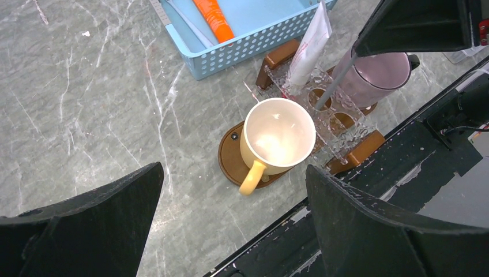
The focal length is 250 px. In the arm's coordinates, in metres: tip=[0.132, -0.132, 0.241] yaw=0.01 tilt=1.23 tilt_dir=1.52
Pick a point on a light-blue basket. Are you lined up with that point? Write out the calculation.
Light-blue basket: at (265, 15)
Spot straight below the gripper: (215, 203)
Error right in the image ~ 0.080 m
Error up in the image ~ 0.352 m
Image right, in the arm's axes = (cos(yaw), sin(yaw)) = (cos(0.01), sin(0.01)) = (1.000, 0.010)
Image up, in the arm's axes = (-sin(yaw), cos(yaw)) = (-0.010, 1.000)
Move = error right * image right + error up * image up = 0.080 * (1.000, 0.010) + 0.352 * (-0.010, 1.000) = (0.076, 0.353) m
New position = tip + move = (0.132, -0.132) + (0.076, 0.353) = (0.208, 0.221) m
Length of the move = sqrt(0.076**2 + 0.353**2) = 0.361 m
Lined up (within 0.02 m)? 0.361 >= 0.02, so no
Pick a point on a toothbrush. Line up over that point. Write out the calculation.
Toothbrush: at (206, 41)
Spot straight below the gripper: (215, 203)
Error right in the image ~ -0.030 m
Error up in the image ~ 0.274 m
Image right, in the arm's axes = (cos(yaw), sin(yaw)) = (cos(0.01), sin(0.01)) = (1.000, 0.010)
Image up, in the arm's axes = (-sin(yaw), cos(yaw)) = (-0.010, 1.000)
Move = error right * image right + error up * image up = -0.030 * (1.000, 0.010) + 0.274 * (-0.010, 1.000) = (-0.033, 0.274) m
New position = tip + move = (0.132, -0.132) + (-0.033, 0.274) = (0.099, 0.142) m
Length of the move = sqrt((-0.033)**2 + 0.274**2) = 0.276 m
Lined up before the move (within 0.02 m)? 0.276 >= 0.02, so no
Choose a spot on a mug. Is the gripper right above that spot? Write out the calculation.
Mug: at (277, 141)
Spot straight below the gripper: (215, 203)
Error right in the image ~ 0.084 m
Error up in the image ~ 0.085 m
Image right, in the arm's axes = (cos(yaw), sin(yaw)) = (cos(0.01), sin(0.01)) = (1.000, 0.010)
Image up, in the arm's axes = (-sin(yaw), cos(yaw)) = (-0.010, 1.000)
Move = error right * image right + error up * image up = 0.084 * (1.000, 0.010) + 0.085 * (-0.010, 1.000) = (0.083, 0.086) m
New position = tip + move = (0.132, -0.132) + (0.083, 0.086) = (0.215, -0.046) m
Length of the move = sqrt(0.083**2 + 0.086**2) = 0.120 m
Lined up (within 0.02 m)? 0.120 >= 0.02, so no
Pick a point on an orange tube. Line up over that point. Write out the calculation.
Orange tube: at (214, 20)
Spot straight below the gripper: (215, 203)
Error right in the image ~ -0.017 m
Error up in the image ~ 0.304 m
Image right, in the arm's axes = (cos(yaw), sin(yaw)) = (cos(0.01), sin(0.01)) = (1.000, 0.010)
Image up, in the arm's axes = (-sin(yaw), cos(yaw)) = (-0.010, 1.000)
Move = error right * image right + error up * image up = -0.017 * (1.000, 0.010) + 0.304 * (-0.010, 1.000) = (-0.020, 0.304) m
New position = tip + move = (0.132, -0.132) + (-0.020, 0.304) = (0.112, 0.172) m
Length of the move = sqrt((-0.020)**2 + 0.304**2) = 0.305 m
Lined up before the move (within 0.02 m)? 0.305 >= 0.02, so no
